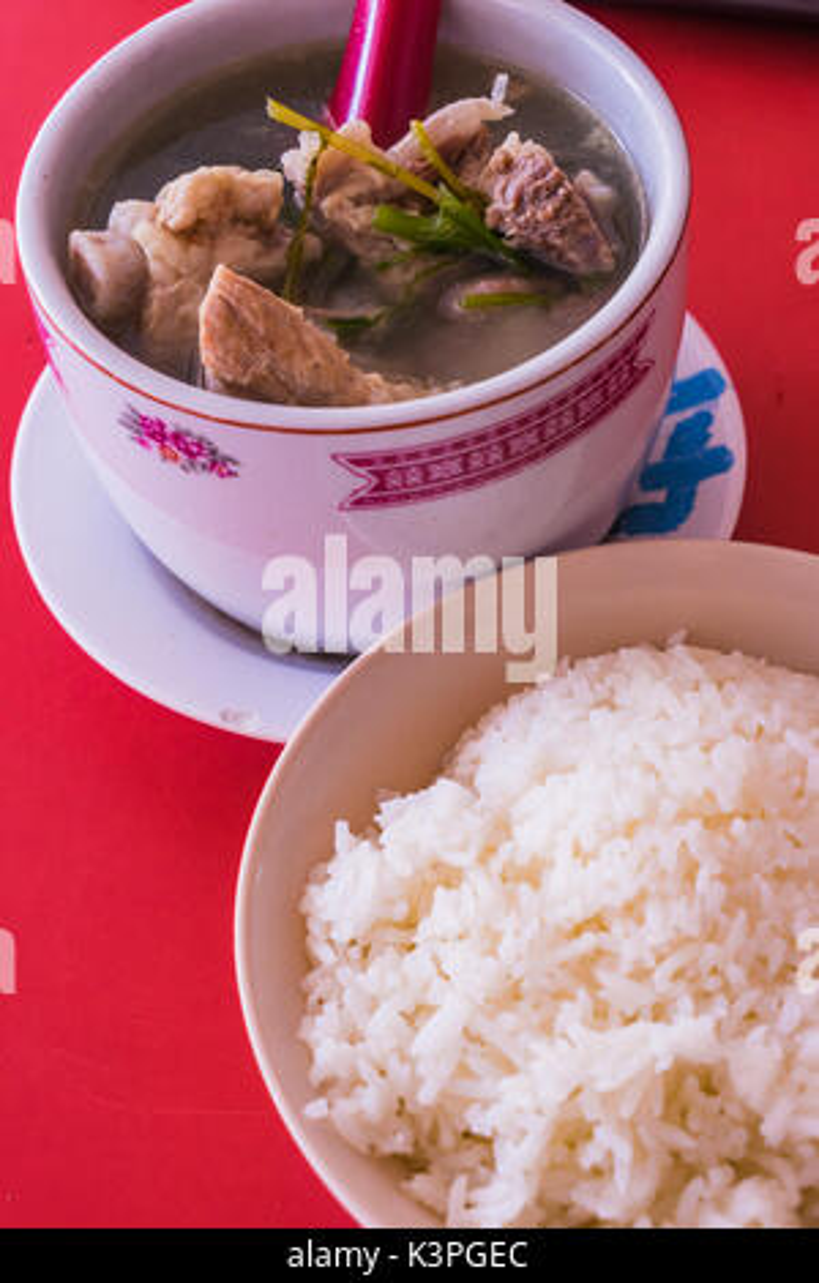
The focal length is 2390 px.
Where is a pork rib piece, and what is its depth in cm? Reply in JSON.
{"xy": [181, 255], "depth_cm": 43.6}
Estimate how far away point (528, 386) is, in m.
0.403
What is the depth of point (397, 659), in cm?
43.9
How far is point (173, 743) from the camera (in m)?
0.484
